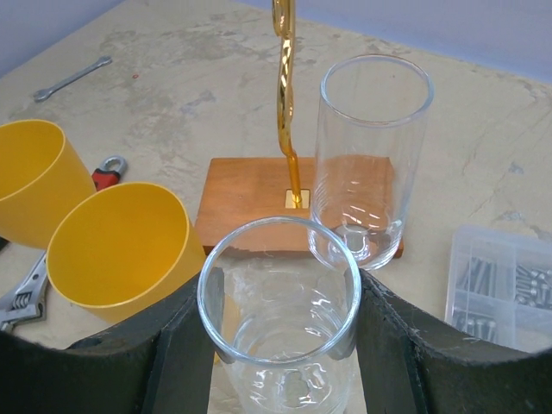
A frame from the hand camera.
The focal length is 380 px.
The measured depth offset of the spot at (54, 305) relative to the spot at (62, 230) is 15.3 centimetres.
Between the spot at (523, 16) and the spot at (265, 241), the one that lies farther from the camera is the spot at (523, 16).
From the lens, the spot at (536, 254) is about 32.6 centimetres away.
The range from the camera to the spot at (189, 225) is 21.6 centimetres.
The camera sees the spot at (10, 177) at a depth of 30.4 centimetres.
